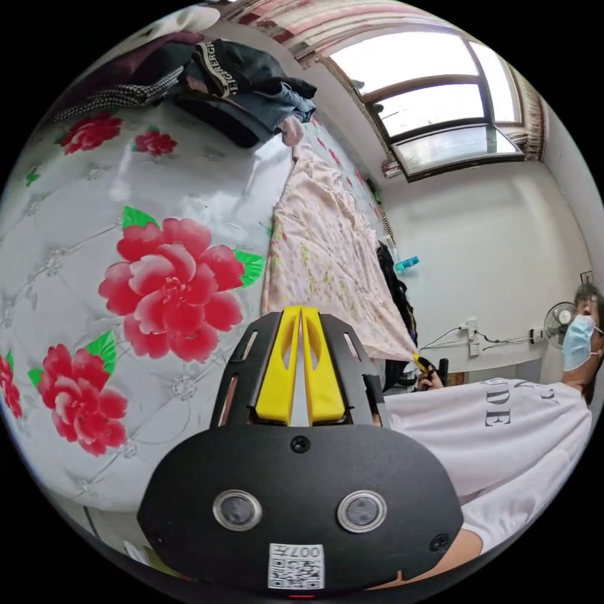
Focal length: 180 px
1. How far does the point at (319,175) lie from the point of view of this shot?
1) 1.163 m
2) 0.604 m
2
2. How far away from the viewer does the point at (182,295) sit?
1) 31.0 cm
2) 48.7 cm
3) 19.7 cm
3
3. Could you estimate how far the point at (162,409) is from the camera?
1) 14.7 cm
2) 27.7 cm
1
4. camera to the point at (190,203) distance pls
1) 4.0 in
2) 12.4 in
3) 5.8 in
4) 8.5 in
4
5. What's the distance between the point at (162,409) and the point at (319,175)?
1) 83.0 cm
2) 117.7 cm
1
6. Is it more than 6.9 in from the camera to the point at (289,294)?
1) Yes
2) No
1
